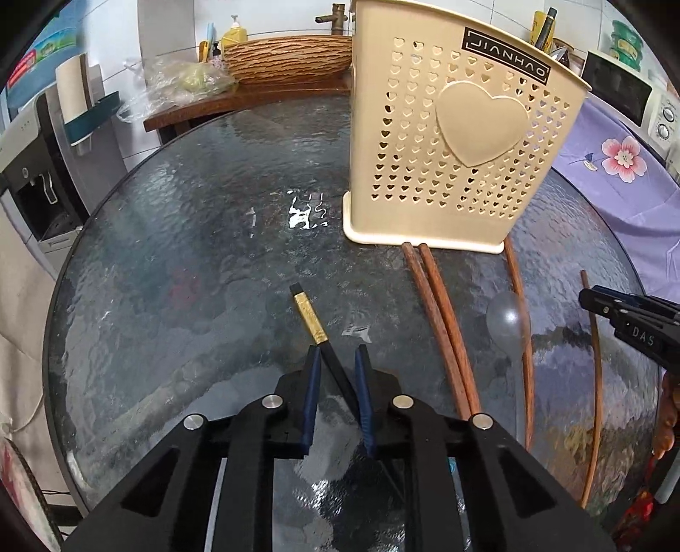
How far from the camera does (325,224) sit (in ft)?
0.633

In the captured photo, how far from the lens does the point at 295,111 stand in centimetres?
37.3

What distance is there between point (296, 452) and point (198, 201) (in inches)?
8.91

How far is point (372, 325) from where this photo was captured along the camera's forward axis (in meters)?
0.146

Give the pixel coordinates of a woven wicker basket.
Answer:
(289,56)

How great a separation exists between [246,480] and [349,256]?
14.8 cm

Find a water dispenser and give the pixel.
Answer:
(29, 178)

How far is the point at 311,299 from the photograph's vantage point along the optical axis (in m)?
0.154

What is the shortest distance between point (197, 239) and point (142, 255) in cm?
5.5

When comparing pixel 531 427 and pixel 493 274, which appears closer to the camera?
pixel 531 427

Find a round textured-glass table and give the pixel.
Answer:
[170,262]

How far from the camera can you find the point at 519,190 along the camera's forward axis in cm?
13.5

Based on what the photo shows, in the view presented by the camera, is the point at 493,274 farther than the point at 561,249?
No

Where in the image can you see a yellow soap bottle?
[233,32]

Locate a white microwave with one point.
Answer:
(625, 91)

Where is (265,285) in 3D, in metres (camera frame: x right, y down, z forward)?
(-0.046, 0.000, 0.159)

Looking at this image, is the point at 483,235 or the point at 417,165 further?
the point at 483,235

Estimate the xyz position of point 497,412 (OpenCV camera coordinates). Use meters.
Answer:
(0.089, 0.072, 0.114)

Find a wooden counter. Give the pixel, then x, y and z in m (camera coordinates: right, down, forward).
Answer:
(237, 99), at (-0.244, -0.446, 0.474)

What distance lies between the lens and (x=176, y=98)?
0.461 meters

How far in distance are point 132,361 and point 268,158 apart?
240mm

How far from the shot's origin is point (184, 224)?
0.627 feet

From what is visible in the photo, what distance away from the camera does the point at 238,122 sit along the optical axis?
343 mm
